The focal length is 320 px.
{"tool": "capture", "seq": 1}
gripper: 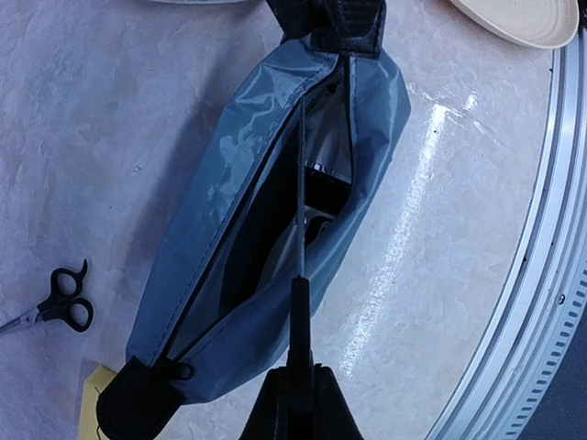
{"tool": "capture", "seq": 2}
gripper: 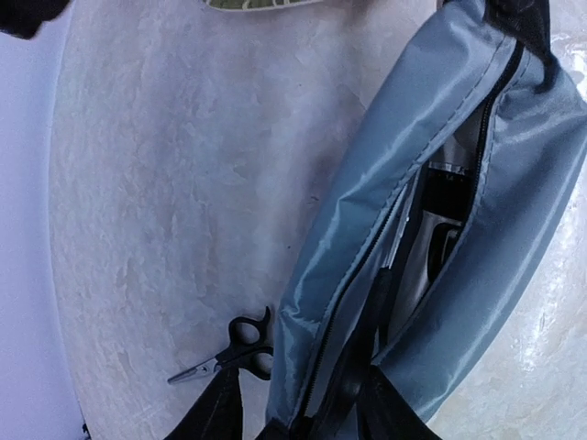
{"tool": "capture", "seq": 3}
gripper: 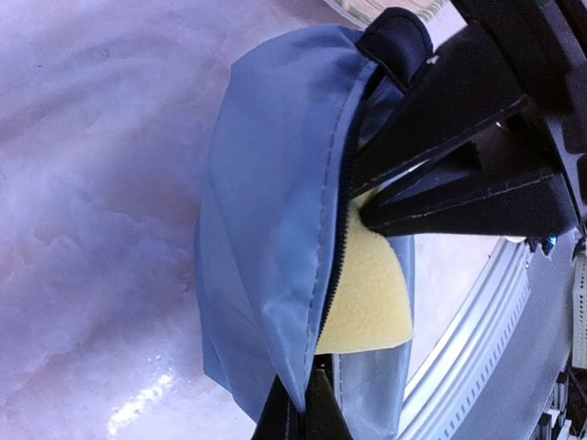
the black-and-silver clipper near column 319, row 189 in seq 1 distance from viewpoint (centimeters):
16.0
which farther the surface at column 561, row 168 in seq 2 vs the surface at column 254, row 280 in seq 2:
surface at column 254, row 280 in seq 2
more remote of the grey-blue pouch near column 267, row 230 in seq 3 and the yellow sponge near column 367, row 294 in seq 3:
yellow sponge
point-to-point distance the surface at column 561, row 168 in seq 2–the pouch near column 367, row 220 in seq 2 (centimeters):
6.7
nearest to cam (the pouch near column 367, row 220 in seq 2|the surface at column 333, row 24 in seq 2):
pouch near column 367, row 220 in seq 2
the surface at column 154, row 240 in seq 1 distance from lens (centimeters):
21.5
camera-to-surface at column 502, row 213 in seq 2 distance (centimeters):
8.7
